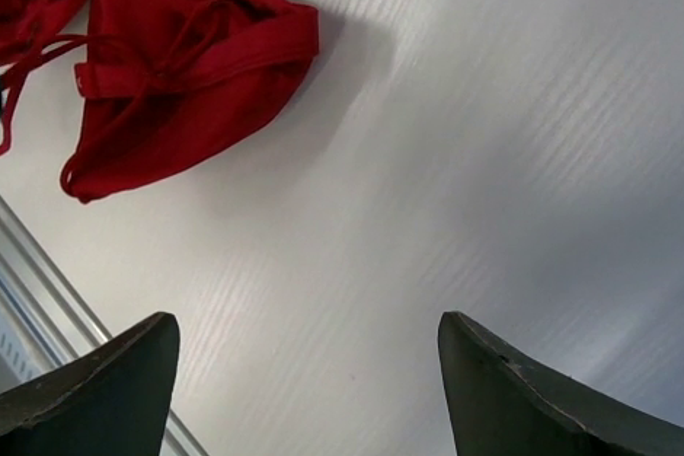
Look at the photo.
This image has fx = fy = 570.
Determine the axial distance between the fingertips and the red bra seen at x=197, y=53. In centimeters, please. 16.7 cm
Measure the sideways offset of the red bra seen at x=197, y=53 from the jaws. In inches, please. left by 2.2 in
